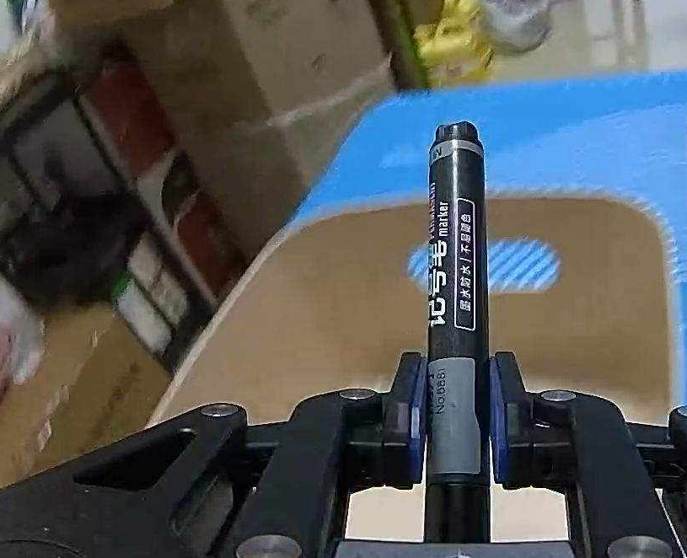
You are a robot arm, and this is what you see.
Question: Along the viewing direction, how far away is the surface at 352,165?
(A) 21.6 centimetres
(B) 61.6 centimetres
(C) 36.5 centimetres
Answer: (B) 61.6 centimetres

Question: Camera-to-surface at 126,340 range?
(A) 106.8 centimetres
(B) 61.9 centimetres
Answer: (A) 106.8 centimetres

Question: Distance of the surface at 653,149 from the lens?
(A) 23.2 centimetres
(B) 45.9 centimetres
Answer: (B) 45.9 centimetres

